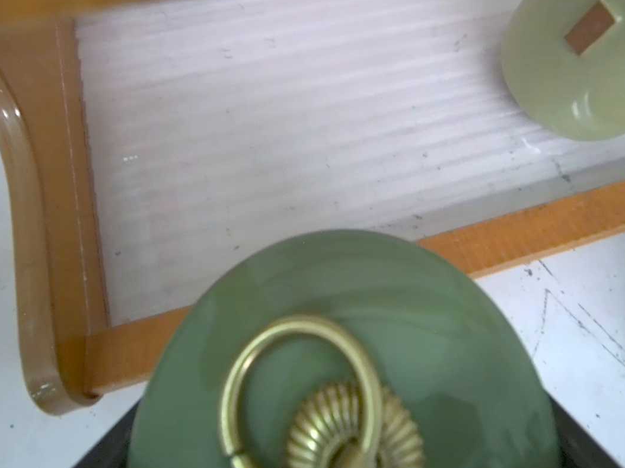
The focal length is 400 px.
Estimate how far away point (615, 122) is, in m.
0.170
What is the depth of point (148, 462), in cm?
6.2
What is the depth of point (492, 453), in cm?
6.5
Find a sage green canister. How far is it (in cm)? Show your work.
Pixel: (343, 336)
Edges: (147, 386), (541, 386)
Size in the image = 541 − 147 = 394 px
True size ≈ 6.8 cm
Distance from the camera = focal length × true size / size in the image = 400 × 6.8 / 394 = 6.9 cm
